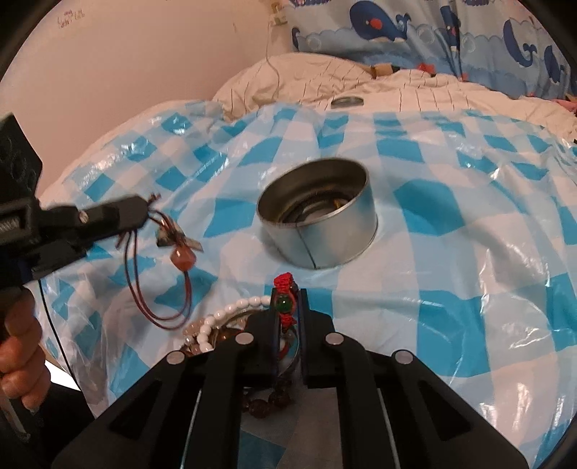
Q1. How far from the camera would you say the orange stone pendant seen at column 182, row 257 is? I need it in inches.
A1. 5.3 in

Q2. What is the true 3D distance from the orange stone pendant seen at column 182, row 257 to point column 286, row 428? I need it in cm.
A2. 12.2 cm

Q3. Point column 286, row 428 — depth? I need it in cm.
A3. 8.6 cm

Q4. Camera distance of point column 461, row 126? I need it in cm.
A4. 25.2 cm

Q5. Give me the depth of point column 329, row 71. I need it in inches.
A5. 29.3 in

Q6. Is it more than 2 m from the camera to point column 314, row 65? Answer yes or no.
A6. no

